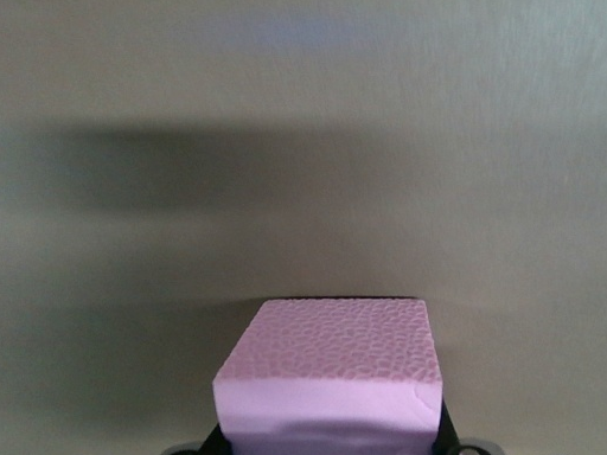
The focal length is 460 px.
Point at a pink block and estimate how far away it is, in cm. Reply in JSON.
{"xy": [328, 384], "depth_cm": 11.4}
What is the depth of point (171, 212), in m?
0.166
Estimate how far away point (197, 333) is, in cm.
18.0
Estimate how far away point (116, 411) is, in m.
0.194
